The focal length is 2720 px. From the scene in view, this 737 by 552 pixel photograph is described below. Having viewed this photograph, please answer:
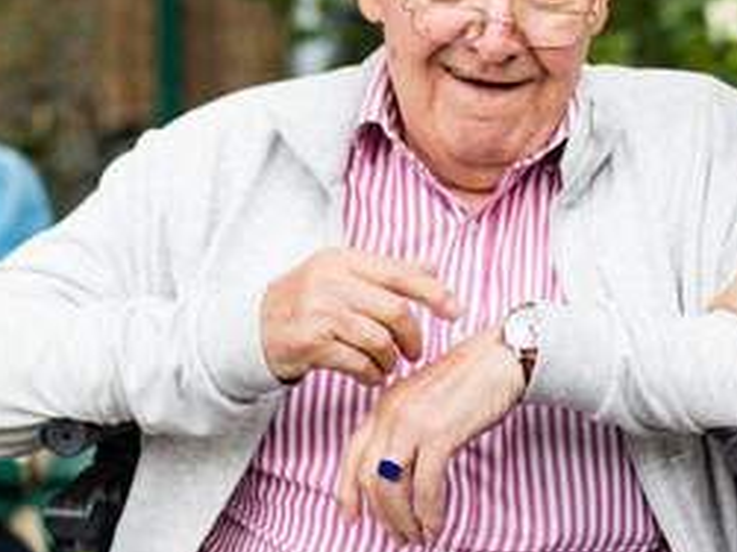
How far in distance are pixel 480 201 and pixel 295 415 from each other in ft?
1.13

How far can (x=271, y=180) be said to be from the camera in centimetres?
325

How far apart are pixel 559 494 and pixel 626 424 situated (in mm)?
202

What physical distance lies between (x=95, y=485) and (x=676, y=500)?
68cm

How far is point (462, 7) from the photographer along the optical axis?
10.2 feet

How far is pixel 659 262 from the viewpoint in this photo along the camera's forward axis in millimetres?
3117

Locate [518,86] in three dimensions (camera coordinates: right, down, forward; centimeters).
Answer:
(17, -22, 312)

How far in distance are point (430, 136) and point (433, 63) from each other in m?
0.09

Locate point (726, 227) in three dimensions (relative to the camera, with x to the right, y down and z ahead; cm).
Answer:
(41, -6, 314)

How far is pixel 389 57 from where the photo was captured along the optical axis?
324 centimetres

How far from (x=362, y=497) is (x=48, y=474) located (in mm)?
1494

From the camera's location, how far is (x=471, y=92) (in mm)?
3110

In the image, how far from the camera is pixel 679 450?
305cm

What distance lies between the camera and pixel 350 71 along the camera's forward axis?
11.1 ft

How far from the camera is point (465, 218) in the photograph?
3.20 metres

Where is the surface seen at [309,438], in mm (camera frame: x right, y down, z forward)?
(-67, 187, 3114)

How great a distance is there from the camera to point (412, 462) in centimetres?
279

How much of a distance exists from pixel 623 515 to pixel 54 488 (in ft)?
4.85
